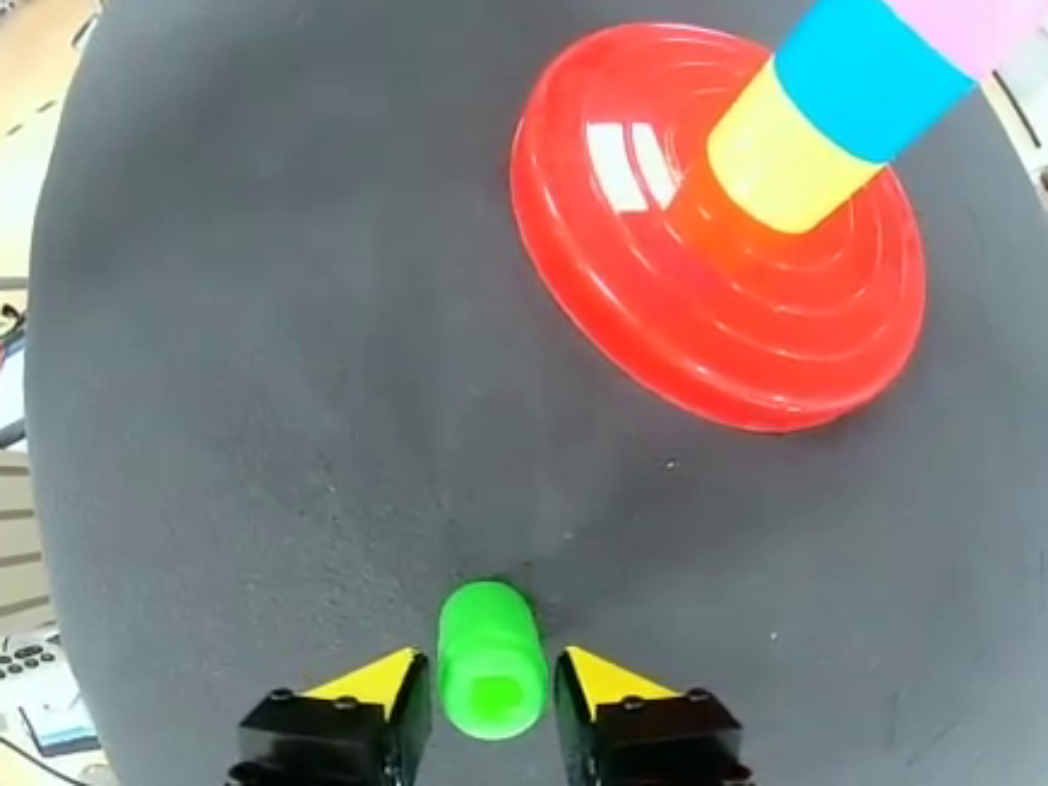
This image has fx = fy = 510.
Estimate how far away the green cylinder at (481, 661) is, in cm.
11.1
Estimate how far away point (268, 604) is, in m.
0.146
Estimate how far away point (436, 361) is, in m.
0.149
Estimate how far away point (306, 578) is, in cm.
14.6
